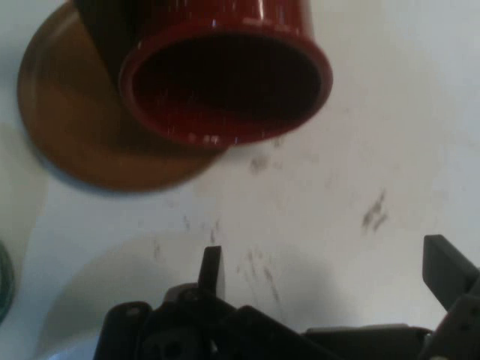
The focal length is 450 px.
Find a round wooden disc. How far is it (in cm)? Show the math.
Pixel: (77, 120)
Edge pixels: (27, 48), (167, 186)
Span in the image = sqrt((167 - 27)**2 + (186 - 48)**2) = 197 px
Actual span ~ 13.0 cm
Distance = focal length * actual span / span in the image = 450 * 13.0 / 197 = 29.7 cm
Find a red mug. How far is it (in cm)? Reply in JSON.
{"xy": [215, 73], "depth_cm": 27.3}
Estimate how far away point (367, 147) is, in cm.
30.3
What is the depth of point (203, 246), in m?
0.281
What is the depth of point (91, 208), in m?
0.284
